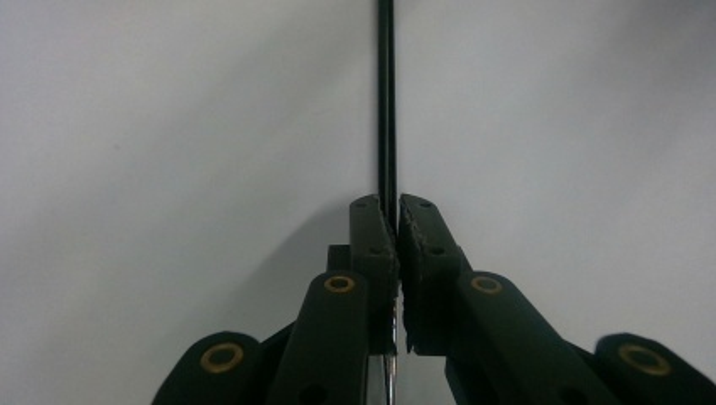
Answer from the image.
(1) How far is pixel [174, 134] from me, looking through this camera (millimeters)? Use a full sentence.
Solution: Pixel [174, 134] appears at a camera distance of 118 millimeters.
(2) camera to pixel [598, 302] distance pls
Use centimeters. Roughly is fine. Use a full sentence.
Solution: Pixel [598, 302] sits 12 centimeters from the camera.
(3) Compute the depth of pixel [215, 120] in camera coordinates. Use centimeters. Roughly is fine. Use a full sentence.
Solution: Relative to the camera, pixel [215, 120] sits at a depth of 12 centimeters.
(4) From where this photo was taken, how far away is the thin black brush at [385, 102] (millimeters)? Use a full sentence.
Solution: The thin black brush at [385, 102] is at a depth of 124 millimeters.
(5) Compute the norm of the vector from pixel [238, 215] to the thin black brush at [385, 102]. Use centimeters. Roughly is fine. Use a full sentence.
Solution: The thin black brush at [385, 102] lies at a distance from pixel [238, 215] of about 6 centimeters.
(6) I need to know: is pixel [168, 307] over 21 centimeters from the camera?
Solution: no
